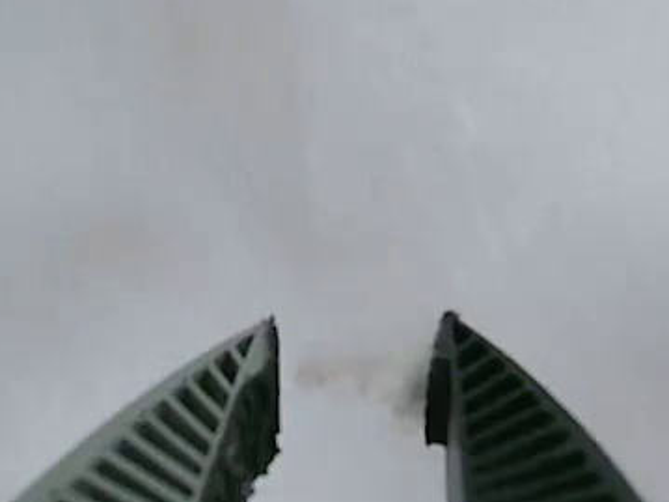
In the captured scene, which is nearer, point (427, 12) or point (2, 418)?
point (427, 12)

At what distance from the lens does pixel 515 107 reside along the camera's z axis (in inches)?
6.80

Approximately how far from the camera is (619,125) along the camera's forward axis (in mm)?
172

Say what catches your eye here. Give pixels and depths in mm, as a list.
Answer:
- white desk (328,32): 172 mm

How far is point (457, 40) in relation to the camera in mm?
170

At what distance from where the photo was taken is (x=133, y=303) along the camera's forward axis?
197 mm

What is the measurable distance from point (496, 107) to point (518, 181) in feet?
0.06

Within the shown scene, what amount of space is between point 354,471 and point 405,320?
0.04m

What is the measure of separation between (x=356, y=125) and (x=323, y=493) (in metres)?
0.09

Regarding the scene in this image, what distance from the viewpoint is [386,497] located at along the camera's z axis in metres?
0.20

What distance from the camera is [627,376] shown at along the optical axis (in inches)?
7.41

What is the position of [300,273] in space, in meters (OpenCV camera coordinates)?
(-0.008, 0.005, 0.190)

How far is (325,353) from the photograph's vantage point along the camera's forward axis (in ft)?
0.64

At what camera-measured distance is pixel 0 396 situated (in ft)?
0.69

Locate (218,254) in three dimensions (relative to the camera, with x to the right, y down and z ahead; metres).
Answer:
(-0.026, 0.001, 0.190)

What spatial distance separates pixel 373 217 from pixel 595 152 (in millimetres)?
48

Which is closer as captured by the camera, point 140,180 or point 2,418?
point 140,180
